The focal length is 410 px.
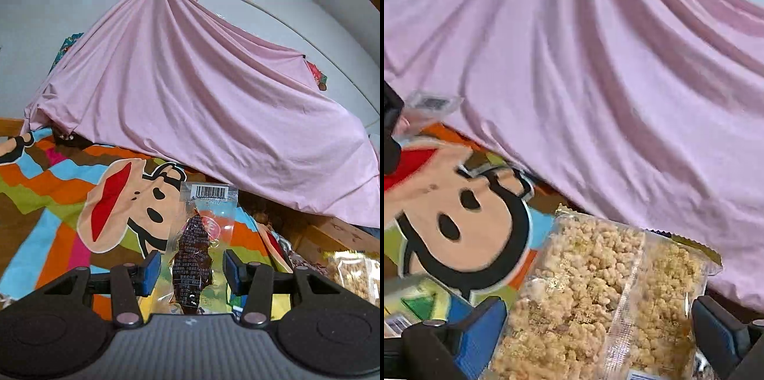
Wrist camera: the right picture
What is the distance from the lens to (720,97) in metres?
0.796

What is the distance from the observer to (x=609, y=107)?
0.827m

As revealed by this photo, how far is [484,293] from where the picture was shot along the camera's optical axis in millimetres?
527

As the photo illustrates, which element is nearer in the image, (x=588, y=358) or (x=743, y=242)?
(x=588, y=358)

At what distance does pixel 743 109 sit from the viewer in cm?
77.9

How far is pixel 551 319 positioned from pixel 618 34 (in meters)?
0.849

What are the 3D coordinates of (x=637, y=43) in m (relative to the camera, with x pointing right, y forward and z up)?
(0.138, 0.868, 0.327)

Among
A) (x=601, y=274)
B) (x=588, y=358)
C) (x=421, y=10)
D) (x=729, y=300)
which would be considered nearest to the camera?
(x=588, y=358)

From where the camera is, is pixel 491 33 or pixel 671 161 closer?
pixel 671 161

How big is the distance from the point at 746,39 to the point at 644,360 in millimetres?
1197

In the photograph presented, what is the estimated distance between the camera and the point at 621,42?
865 mm

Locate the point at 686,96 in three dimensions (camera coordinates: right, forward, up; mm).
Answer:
(230, 812, 194)

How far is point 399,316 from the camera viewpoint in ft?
1.218

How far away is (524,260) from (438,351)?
53.5 cm

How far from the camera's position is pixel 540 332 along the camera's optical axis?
0.125 metres

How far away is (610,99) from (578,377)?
76.0 centimetres

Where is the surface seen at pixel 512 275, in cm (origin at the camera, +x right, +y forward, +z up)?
(-8.8, 57.3, -12.1)

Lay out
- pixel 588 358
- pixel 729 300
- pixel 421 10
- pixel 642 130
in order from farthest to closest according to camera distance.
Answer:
pixel 421 10 > pixel 642 130 > pixel 729 300 > pixel 588 358

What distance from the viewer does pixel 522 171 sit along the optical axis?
0.761 meters

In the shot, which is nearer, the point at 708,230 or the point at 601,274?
the point at 601,274

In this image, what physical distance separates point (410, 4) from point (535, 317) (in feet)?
3.066

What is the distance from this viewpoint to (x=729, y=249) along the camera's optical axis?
2.332ft

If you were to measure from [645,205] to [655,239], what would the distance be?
616 millimetres
